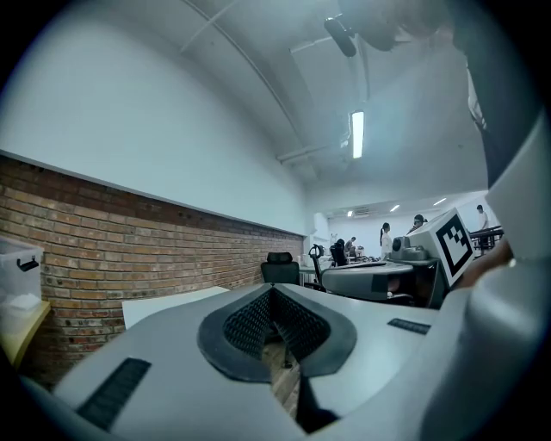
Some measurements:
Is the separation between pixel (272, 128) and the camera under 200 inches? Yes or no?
Yes
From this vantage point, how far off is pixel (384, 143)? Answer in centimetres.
Roughly 204.0 centimetres
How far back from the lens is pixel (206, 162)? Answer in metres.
Roughly 0.993 metres
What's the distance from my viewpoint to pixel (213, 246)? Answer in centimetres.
Roughly 114.6 centimetres
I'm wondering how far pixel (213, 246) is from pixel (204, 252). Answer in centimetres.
Roughly 11.5 centimetres
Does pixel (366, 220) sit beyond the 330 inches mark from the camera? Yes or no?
No
